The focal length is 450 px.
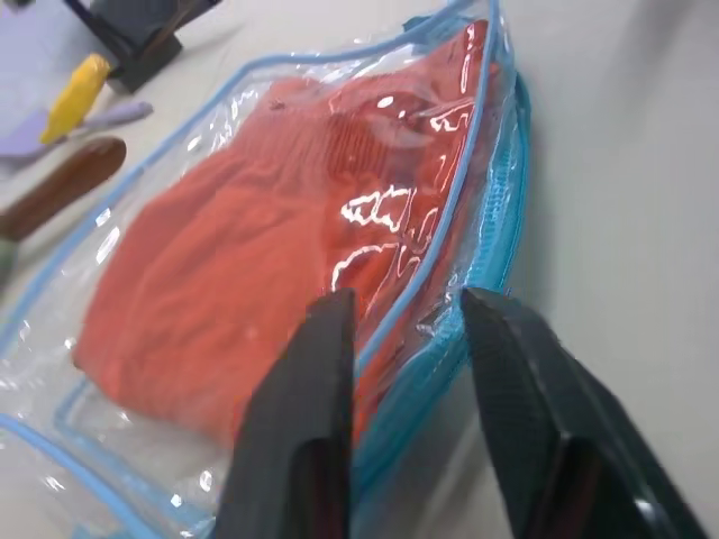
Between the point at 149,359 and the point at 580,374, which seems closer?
the point at 580,374

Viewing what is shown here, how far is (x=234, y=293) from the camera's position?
156 mm

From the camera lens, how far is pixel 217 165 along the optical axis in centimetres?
19.4

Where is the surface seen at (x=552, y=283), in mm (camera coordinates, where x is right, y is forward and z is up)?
(60, 137, -4)

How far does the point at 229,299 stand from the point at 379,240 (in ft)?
0.186

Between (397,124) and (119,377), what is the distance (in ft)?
0.418

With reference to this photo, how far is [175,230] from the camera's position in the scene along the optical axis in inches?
7.10

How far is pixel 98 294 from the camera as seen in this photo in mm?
179

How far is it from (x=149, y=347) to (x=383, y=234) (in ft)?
0.282

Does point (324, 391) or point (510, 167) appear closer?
point (324, 391)

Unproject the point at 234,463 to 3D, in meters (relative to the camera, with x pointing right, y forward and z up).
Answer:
(-0.017, 0.061, -0.027)

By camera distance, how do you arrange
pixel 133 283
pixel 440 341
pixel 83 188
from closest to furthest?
pixel 440 341, pixel 133 283, pixel 83 188

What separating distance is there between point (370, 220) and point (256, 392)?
0.084 metres

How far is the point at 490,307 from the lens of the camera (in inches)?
3.32

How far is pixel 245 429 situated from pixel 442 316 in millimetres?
72

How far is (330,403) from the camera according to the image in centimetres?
6.3

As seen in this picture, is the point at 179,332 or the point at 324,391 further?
the point at 179,332

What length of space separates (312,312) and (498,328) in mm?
34

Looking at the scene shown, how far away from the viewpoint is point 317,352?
7.2 centimetres

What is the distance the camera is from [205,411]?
0.416 ft

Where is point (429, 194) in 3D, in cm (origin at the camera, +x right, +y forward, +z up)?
(2.3, 14.7, 2.5)

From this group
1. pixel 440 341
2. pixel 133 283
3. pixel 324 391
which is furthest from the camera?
pixel 133 283

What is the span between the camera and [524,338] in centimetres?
7.3
